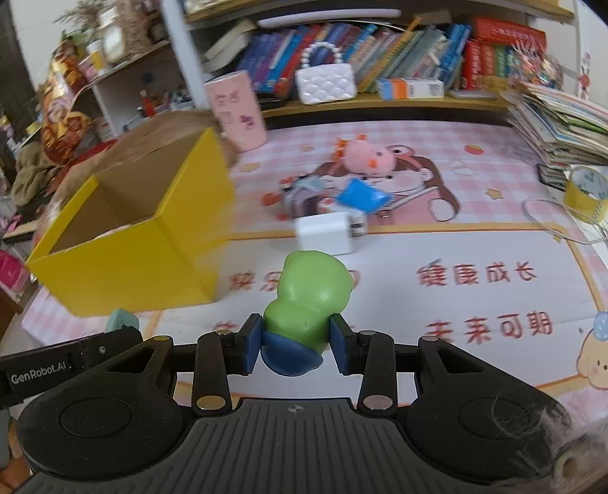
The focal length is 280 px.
- At which pixel can you see a white charger block, and how far away, in inches?
- column 329, row 232, 11.0in
- Give me the range from the camera to the pink checked mat located at column 475, row 160. Measure in inches.
- 15.1in.
